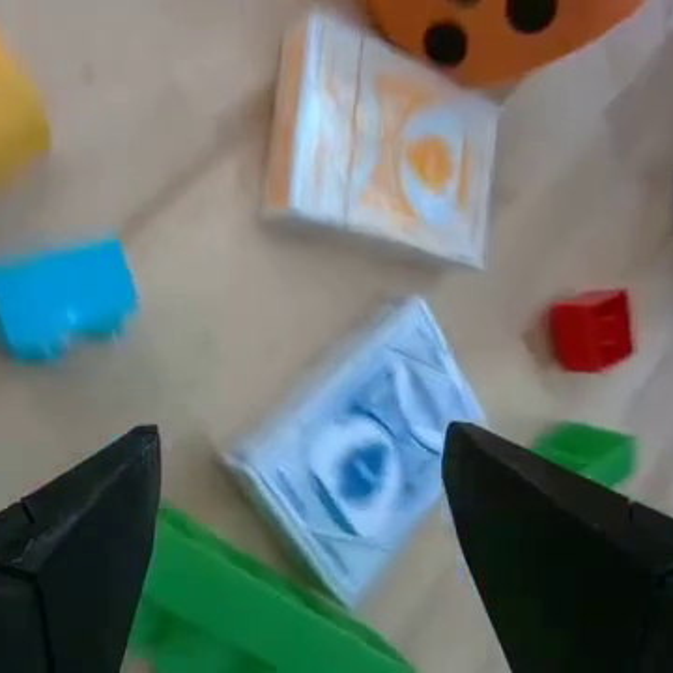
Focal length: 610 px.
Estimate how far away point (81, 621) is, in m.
0.070
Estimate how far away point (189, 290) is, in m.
0.190
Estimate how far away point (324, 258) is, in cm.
21.7
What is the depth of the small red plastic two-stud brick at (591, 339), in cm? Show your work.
Actual size ~ 3.6 cm
Edge pixels: (586, 292), (595, 370)
Size in pixels = sqrt((595 - 586)**2 + (370 - 292)**2) = 79 px
Distance from the camera = focal length * actual size / size in pixels = 610 * 3.6 / 79 = 27.8 cm
